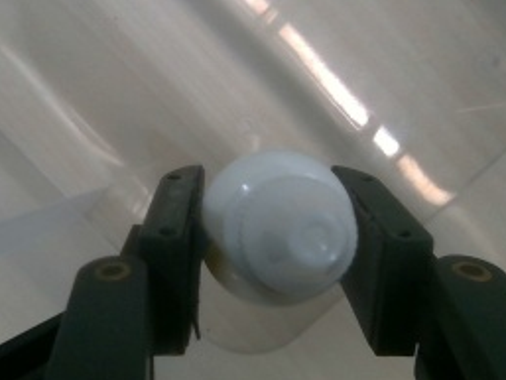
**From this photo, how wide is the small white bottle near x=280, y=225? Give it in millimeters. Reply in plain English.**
A grasp on the small white bottle near x=280, y=225 requires a jaw opening of about 28 millimeters.

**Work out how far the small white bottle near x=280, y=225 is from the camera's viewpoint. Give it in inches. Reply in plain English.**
The small white bottle near x=280, y=225 lies at roughly 2.9 inches from the camera.

